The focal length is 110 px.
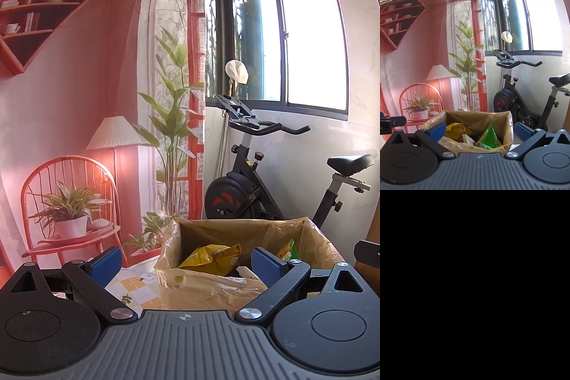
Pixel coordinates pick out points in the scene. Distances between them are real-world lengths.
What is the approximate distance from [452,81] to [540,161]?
0.991m

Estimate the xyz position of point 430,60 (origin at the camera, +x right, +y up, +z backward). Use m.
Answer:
(-0.385, 0.295, -0.852)

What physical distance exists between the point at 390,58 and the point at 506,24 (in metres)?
1.742

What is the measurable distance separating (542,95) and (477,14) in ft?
3.812

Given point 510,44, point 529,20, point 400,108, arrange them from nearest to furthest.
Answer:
point 400,108 < point 529,20 < point 510,44

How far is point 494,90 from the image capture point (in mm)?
1569

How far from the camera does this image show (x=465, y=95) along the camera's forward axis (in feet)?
3.608

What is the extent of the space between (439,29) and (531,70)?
3.639 feet

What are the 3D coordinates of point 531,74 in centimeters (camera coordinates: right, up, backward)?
(69.4, 25.7, -119.2)

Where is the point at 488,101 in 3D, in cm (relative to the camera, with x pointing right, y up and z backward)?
(19.3, -8.8, -155.1)

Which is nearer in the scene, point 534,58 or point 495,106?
point 534,58

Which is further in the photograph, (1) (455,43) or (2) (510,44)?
(2) (510,44)

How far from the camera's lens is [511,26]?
146.1cm

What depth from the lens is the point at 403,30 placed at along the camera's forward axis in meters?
0.653

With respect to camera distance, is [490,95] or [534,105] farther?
[490,95]

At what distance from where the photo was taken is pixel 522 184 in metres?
0.032

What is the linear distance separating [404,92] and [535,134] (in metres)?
0.979

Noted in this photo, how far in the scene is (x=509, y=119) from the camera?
0.369 meters

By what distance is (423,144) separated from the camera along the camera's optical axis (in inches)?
2.64

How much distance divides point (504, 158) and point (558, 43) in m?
1.308

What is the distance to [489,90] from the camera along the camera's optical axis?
1539 mm

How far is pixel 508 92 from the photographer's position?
1.213 meters

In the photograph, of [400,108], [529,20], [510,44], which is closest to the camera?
[400,108]
